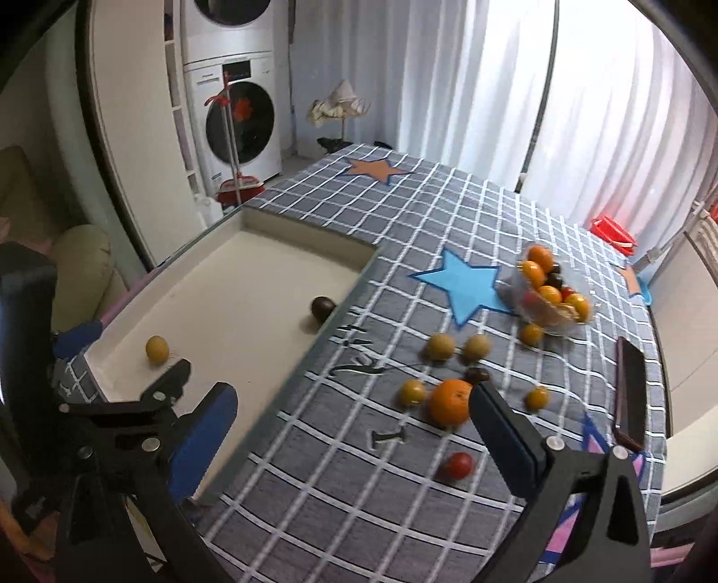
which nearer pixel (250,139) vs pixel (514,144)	pixel (514,144)
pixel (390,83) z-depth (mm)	1184
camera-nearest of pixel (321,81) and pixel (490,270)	pixel (490,270)
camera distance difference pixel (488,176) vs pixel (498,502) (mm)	1136
